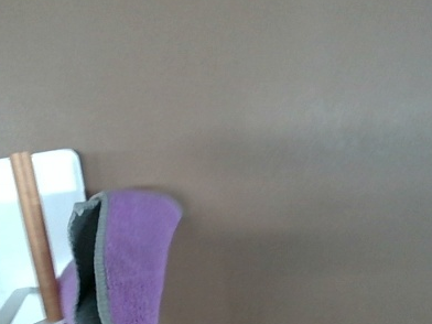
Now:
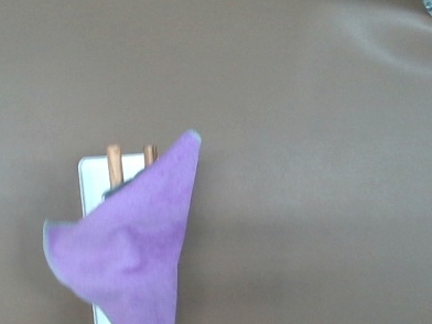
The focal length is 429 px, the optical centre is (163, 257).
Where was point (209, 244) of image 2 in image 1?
[169, 273]
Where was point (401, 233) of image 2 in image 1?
out of view
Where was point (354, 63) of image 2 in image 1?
out of view
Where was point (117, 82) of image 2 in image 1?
[1, 38]
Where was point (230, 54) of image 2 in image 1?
out of view
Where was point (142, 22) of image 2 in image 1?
out of view
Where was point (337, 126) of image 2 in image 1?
[368, 77]
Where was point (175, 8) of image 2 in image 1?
out of view
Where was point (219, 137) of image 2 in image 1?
[173, 112]
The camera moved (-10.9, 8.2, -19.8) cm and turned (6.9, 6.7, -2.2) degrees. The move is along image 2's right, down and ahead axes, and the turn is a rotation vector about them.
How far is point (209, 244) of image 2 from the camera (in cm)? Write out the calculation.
Same point in image 1: (169, 273)
Lens distortion: small
Corrected for the turn = (169, 273) rotated by (-6.9, -6.7, 2.2) degrees = (117, 325)
Disparity in x = 117 - 209 = -92 px
Pixels from centre = 117 - 163 = -46 px
Depth = (focal length * move right - pixels from centre * move ahead) / disparity = (429 * (-10.9) - (-46) * (-19.8)) / (-92) = (-4676.1 - 910.8) / (-92) = -5586.9 / (-92) = 60.7 cm
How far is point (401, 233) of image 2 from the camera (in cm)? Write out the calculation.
Same point in image 1: out of view, so can't triangulate
Estimated depth ≈ 65.9 cm
